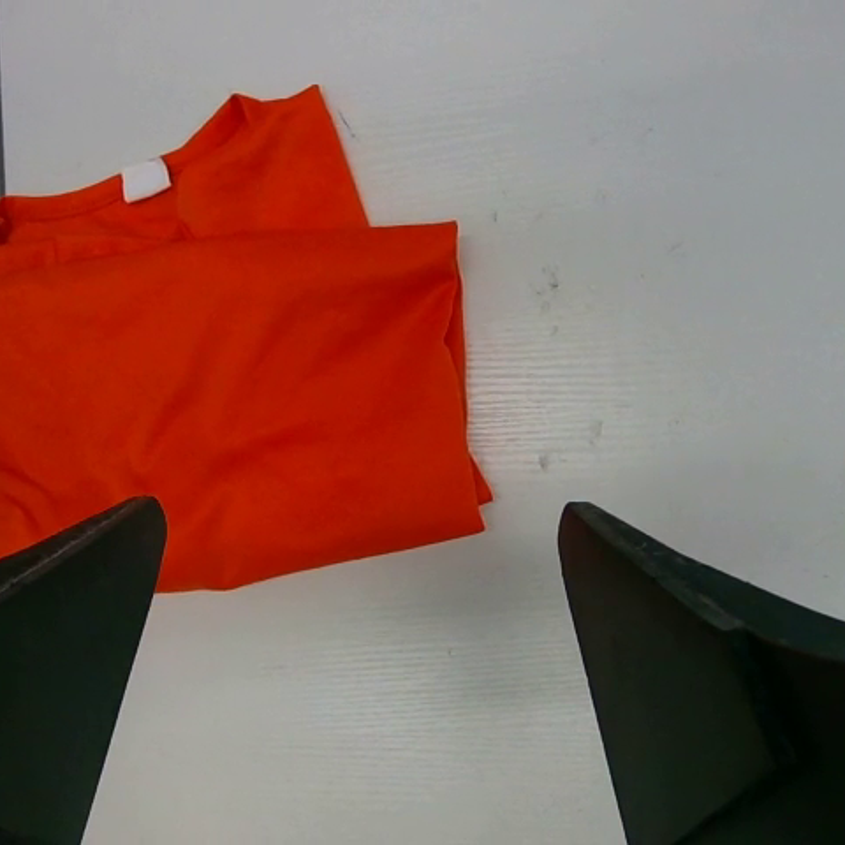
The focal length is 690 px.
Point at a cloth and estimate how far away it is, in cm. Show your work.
Position in the image: (219, 347)
Endpoints: (164, 158), (244, 583)
Apparent span = sqrt((244 - 164)**2 + (583 - 158)**2) = 432 px
True span ~ 21.9 cm
Distance = focal length * true span / apparent span = 690 * 21.9 / 432 = 35.0 cm
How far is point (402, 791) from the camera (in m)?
0.330
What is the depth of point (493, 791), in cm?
32.4
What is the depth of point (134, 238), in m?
0.350
